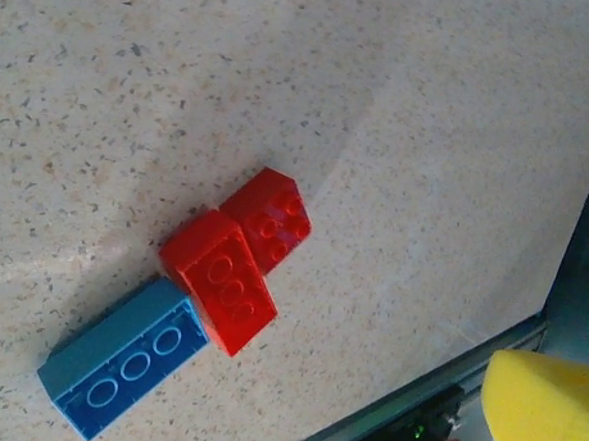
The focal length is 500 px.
Q: Does a band rising from the image's bottom edge touch the red lego brick seen at (208, 258) before it touches the blue lego brick seen at (122, 357)?
A: no
Q: To tow the blue lego brick seen at (122, 357) toward the nearer side edge of the picture, do you pull it left?
A: yes
Q: Of the two sideways gaps around the blue lego brick seen at (122, 357), is the gap to the left border the smaller one?
A: yes
